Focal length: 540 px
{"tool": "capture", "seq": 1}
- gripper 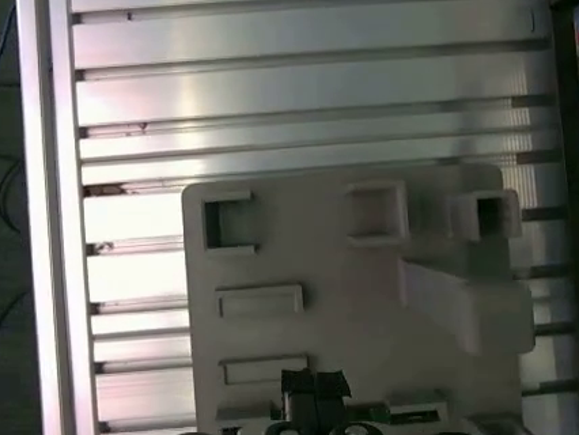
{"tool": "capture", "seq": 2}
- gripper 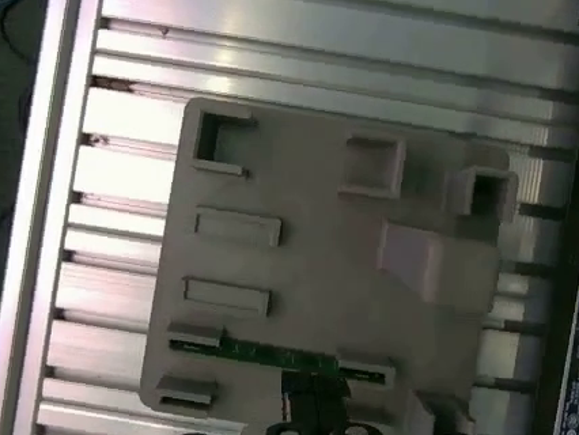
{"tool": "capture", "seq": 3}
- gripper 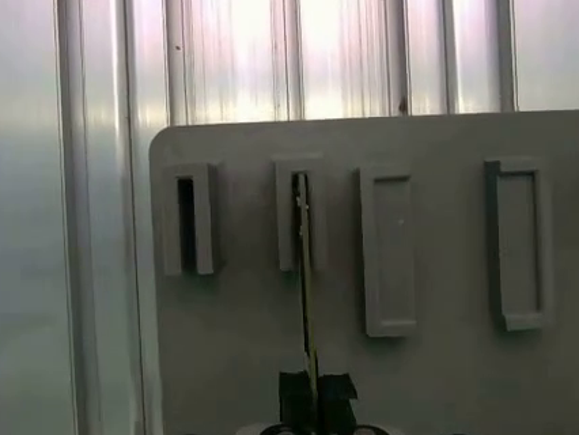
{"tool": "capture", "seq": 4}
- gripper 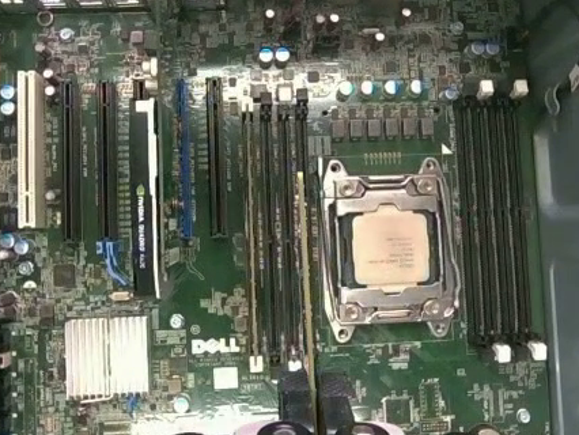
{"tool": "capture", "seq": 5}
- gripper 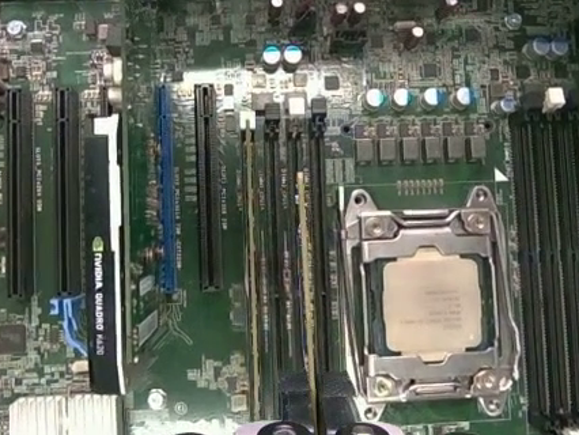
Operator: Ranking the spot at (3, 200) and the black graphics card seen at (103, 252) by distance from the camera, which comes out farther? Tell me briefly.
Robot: Farther: the spot at (3, 200)
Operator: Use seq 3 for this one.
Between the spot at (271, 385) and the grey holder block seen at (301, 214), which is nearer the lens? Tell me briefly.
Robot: The grey holder block seen at (301, 214) is the nearer one.
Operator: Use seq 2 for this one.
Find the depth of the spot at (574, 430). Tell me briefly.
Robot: It's about 35.3 centimetres away.
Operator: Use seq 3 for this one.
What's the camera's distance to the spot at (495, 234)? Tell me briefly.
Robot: I'd estimate 19.0 centimetres.
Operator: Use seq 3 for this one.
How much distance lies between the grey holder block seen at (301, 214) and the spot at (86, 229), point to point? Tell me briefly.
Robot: 8.5 centimetres or so.
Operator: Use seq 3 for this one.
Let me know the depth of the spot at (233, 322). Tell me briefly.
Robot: 19.5 centimetres from the camera.
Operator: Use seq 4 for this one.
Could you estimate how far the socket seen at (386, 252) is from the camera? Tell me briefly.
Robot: Close to 30.5 centimetres.
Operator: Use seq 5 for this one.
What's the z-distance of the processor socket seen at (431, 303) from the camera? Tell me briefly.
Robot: Looks like 23.8 centimetres.
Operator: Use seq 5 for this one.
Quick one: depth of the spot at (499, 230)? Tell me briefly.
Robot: 24.6 centimetres.
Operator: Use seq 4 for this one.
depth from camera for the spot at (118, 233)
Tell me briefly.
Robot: Roughly 29.8 centimetres from the viewpoint.
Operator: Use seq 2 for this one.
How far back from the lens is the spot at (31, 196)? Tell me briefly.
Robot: Somewhere near 35.7 centimetres.
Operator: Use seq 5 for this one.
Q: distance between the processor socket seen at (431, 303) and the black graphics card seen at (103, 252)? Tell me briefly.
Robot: approx 14.1 centimetres
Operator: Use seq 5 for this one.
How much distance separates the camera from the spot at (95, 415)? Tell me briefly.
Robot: 22.6 centimetres or so.
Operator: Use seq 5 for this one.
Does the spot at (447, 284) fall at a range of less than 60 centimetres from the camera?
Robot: Yes.
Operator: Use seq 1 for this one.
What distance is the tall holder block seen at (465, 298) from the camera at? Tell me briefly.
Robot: Approximately 23.0 centimetres.
